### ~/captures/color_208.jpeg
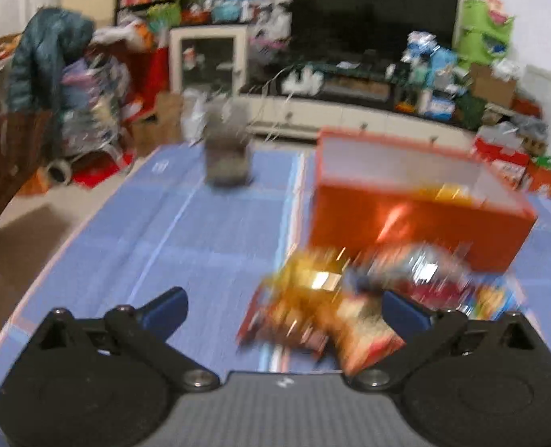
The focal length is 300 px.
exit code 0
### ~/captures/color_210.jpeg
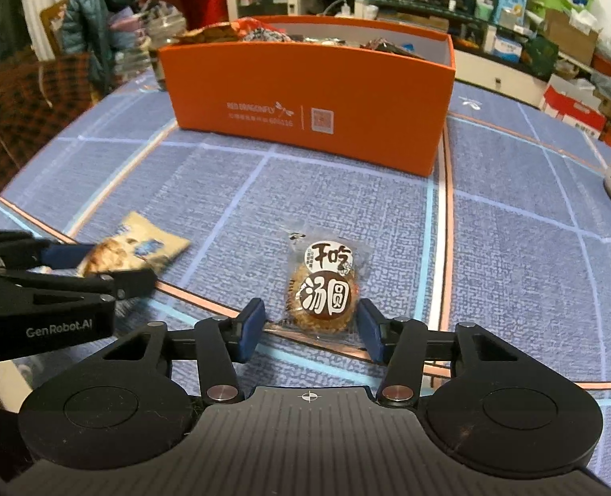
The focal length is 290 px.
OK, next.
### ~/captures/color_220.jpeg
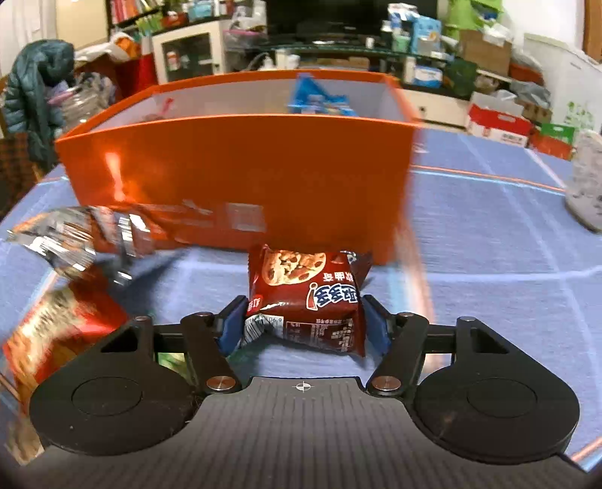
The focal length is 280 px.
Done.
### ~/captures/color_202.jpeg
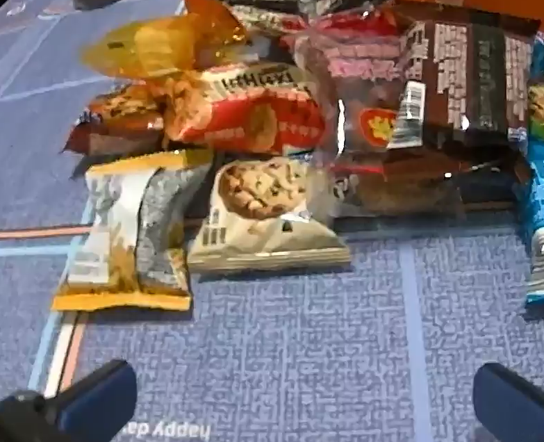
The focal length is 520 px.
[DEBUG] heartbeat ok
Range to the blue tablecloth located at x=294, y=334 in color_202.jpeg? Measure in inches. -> 8.1 inches.
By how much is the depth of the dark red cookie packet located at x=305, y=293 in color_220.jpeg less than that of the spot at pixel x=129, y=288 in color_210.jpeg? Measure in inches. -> 1.1 inches.
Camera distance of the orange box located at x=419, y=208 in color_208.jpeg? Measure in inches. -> 11.4 inches.
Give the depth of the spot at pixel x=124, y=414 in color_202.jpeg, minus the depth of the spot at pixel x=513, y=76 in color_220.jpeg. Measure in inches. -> -38.2 inches.
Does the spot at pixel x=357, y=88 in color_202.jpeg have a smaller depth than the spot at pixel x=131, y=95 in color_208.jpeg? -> Yes.
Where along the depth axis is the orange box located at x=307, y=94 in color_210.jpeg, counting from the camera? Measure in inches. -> 8.8 inches.
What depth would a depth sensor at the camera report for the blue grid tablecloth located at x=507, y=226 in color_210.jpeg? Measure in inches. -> 8.2 inches.
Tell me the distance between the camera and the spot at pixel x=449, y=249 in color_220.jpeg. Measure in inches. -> 8.0 inches.
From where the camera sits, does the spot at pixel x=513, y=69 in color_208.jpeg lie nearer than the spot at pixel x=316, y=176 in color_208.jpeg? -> No.
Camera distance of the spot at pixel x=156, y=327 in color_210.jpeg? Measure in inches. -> 3.3 inches.
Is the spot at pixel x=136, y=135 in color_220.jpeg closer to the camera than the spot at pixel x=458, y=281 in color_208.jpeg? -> Yes.
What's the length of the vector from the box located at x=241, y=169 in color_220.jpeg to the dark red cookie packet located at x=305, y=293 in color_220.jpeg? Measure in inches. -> 3.1 inches.
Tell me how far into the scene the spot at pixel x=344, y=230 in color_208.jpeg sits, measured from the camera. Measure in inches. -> 12.7 inches.
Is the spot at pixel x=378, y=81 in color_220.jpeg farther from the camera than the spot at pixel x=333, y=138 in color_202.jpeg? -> Yes.
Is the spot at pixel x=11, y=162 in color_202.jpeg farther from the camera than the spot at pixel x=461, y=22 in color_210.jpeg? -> No.
